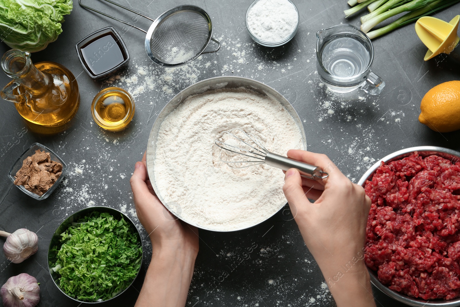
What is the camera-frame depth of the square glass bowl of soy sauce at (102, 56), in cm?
67.3
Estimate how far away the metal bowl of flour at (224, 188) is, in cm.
61.3
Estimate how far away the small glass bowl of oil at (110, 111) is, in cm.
66.8
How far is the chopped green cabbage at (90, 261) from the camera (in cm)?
61.1
